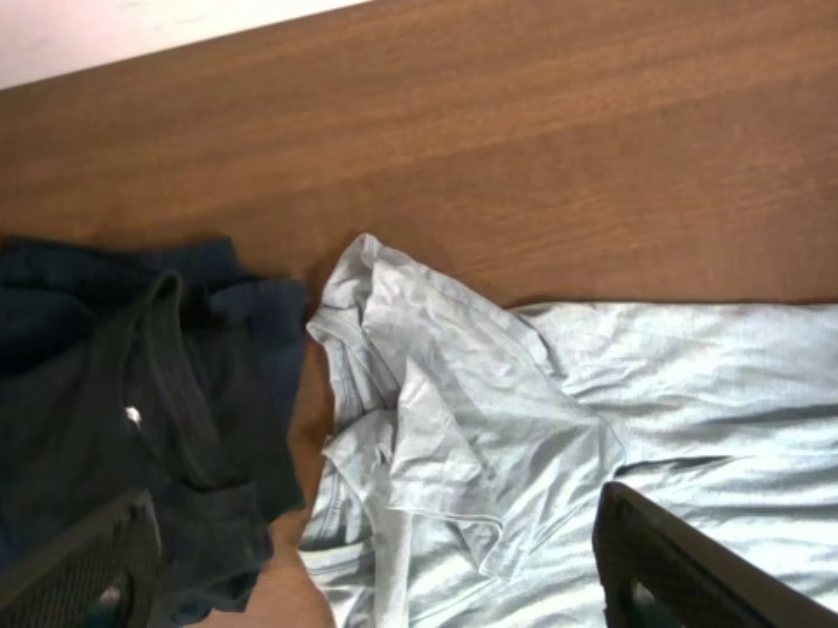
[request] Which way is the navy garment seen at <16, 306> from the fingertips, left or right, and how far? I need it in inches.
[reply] It comes to 10.0 in to the left.
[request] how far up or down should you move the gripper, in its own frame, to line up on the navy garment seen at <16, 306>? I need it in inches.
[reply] You'd move 3.7 in down.
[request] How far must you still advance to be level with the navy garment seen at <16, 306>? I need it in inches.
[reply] It's 11.2 in.
